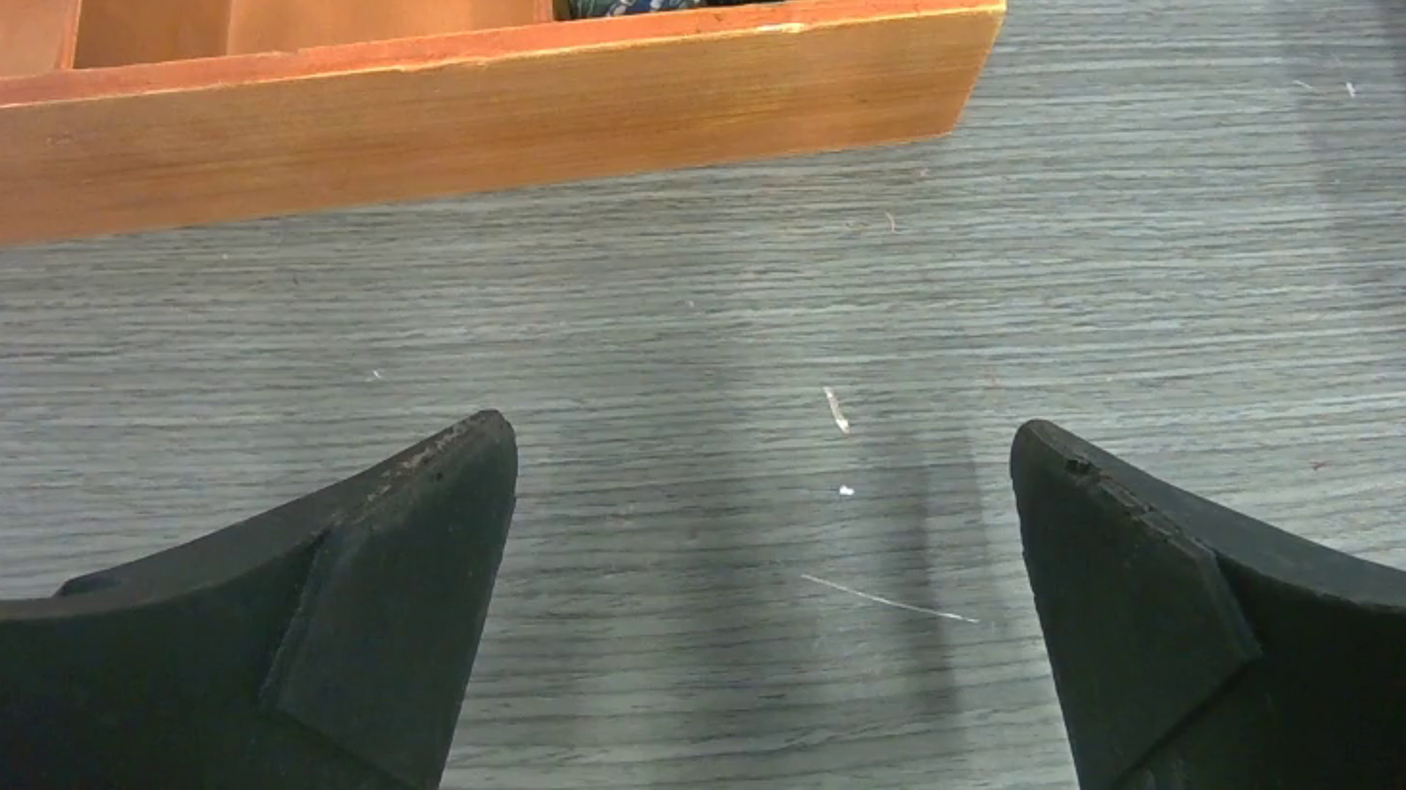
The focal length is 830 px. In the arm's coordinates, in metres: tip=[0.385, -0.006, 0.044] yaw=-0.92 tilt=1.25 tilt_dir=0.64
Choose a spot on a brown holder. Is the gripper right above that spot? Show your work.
Brown holder: pixel (321, 91)
Going straight down, the gripper lands at: (760, 468)
Error right in the picture ≈ -0.081 m
Error up in the picture ≈ 0.058 m
Picture right, in the arm's axes = (cos(yaw), sin(yaw)) = (cos(-0.92), sin(-0.92)) = (0.606, -0.796)
Picture up, in the arm's axes = (-sin(yaw), cos(yaw)) = (0.796, 0.606)
Move = error right × picture right + error up × picture up = -0.081 × (0.606, -0.796) + 0.058 × (0.796, 0.606) = (-0.003, 0.100) m
Target = tip + move = (0.385, -0.006) + (-0.003, 0.100) = (0.382, 0.094) m
Distance to move = √((-0.003)² + 0.100²) = 0.100 m
Lined up (within 0.02 m)? 0.100 ≥ 0.02, so no
